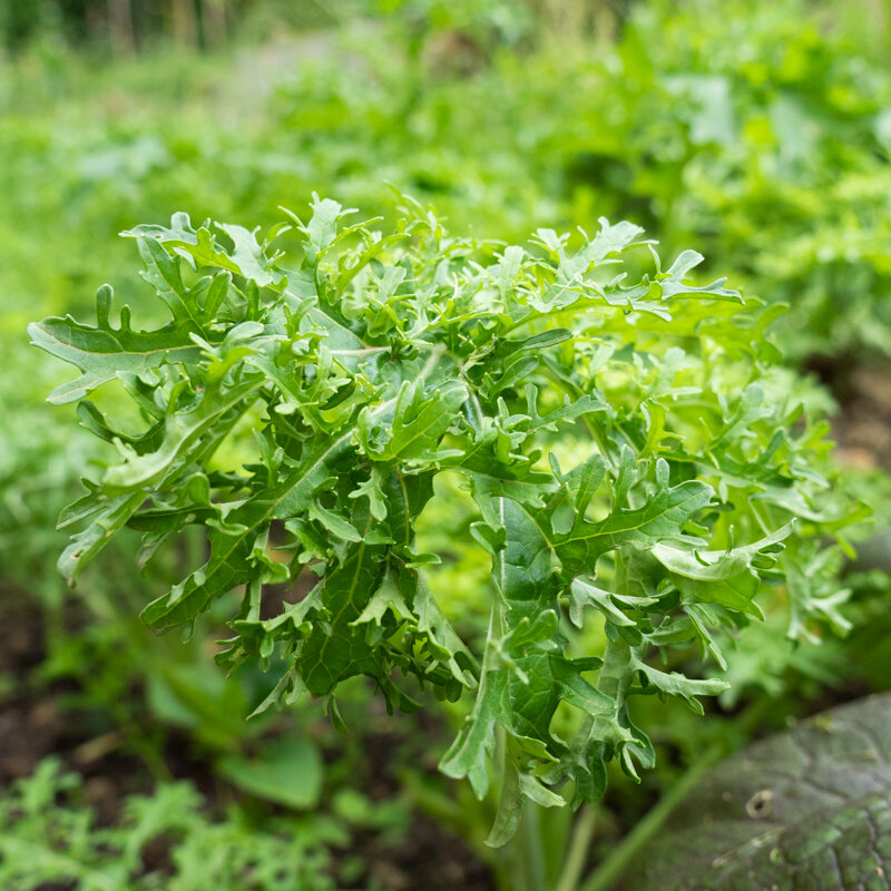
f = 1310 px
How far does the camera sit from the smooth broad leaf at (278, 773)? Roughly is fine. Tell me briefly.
It's about 84 centimetres away.

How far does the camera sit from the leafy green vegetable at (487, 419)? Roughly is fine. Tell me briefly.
It's about 46 centimetres away.

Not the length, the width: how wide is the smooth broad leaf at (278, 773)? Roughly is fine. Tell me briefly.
4 centimetres

